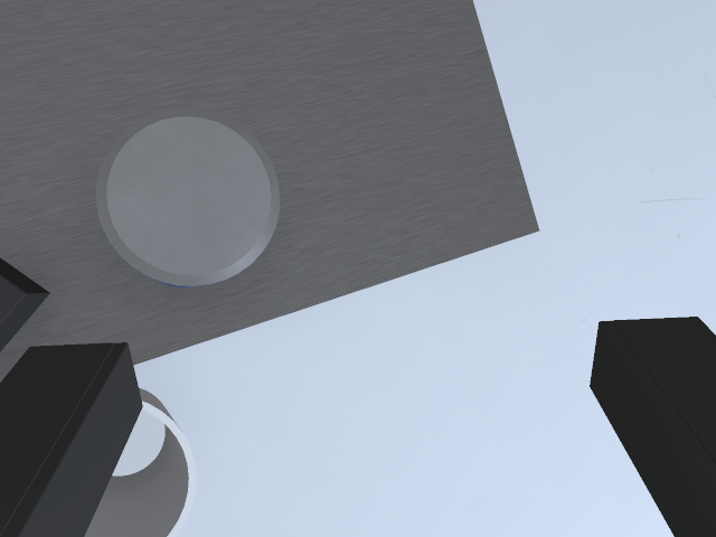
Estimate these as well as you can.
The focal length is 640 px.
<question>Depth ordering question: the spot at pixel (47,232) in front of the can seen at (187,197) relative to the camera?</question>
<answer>No</answer>
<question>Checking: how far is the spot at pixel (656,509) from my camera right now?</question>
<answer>43 cm</answer>
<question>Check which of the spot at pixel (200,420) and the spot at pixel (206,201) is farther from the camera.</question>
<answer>The spot at pixel (200,420)</answer>
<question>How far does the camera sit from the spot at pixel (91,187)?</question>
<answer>34 cm</answer>
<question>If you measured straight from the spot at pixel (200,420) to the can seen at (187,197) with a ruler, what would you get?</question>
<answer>16 cm</answer>
